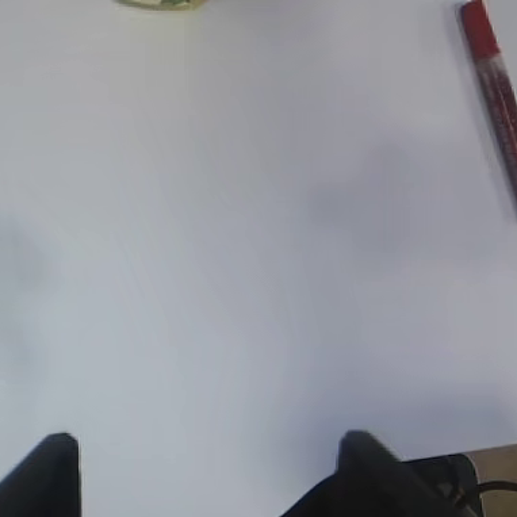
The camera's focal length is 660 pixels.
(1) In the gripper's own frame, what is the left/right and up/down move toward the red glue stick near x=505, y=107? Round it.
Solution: Move the gripper 17 cm to the right and 4 cm up.
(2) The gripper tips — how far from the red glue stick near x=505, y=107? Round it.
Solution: I estimate 34 cm.
